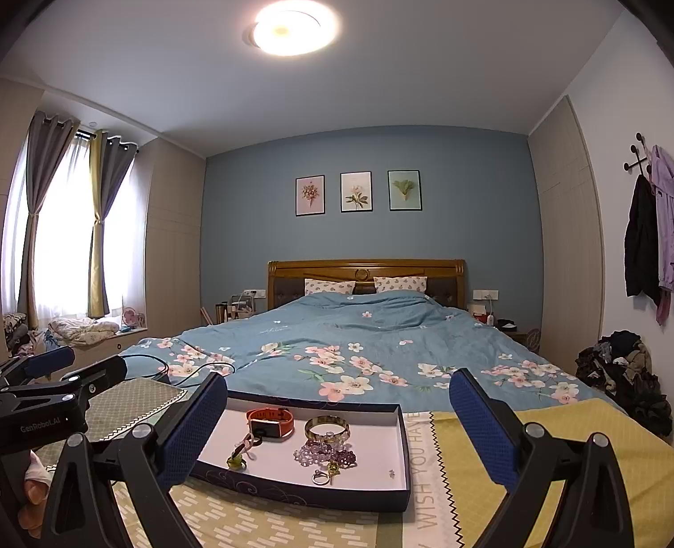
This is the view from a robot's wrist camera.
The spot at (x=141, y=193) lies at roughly 6.9 ft from the camera.
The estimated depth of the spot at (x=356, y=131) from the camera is 8.2 ft.
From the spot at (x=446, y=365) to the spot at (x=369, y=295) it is 4.2 ft.
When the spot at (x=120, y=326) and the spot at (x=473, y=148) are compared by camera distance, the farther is the spot at (x=473, y=148).
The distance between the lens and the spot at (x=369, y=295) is 7.0 ft.
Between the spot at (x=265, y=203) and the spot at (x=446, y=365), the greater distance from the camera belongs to the spot at (x=265, y=203).
